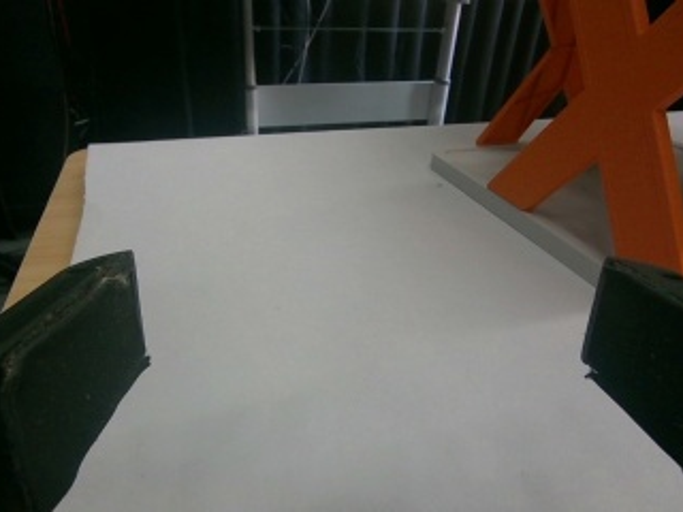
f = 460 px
Of the spot at pixel (58, 65) and the spot at pixel (413, 58), which lies nearer to the camera? Format: JSON -> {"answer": "spot at pixel (58, 65)"}
How far is the spot at pixel (630, 35) from me, looking through this camera? I need it in centimetres. Format: JSON -> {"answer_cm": 20.3}
Depth of the spot at pixel (423, 45) from the viewer? I need it in centimetres. Format: JSON -> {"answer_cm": 205.6}
Please verify whether the lens is less than 60cm from the spot at pixel (491, 156). Format: JSON -> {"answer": true}
Who's farther from the camera here, the spot at pixel (427, 265) or the spot at pixel (7, 129)? Format: JSON -> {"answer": "spot at pixel (7, 129)"}
how far away is the spot at pixel (423, 45) from the spot at pixel (491, 156)
I need it in centimetres. Format: JSON -> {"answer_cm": 190.4}
